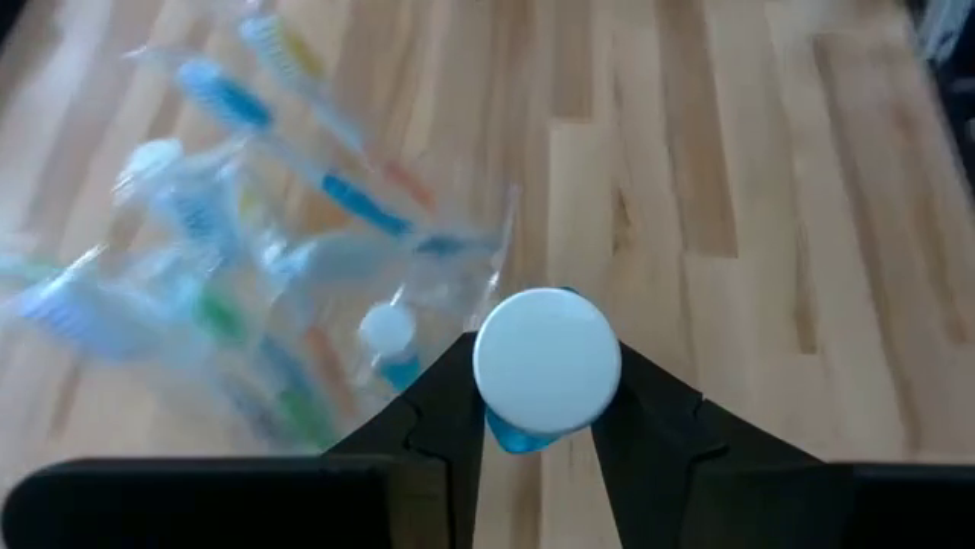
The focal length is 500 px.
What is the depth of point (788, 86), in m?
0.393
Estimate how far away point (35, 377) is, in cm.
27.8
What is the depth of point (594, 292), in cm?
31.9
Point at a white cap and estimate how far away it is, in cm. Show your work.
Position in the image: (544, 363)
Edge pixels: (509, 298), (577, 429)
Span in the image = sqrt((577 - 509)^2 + (429 - 298)^2) = 148 px
Real span ≈ 2.2 cm
Distance from the camera = focal length * real span / span in the image = 500 * 2.2 / 148 = 7.4 cm
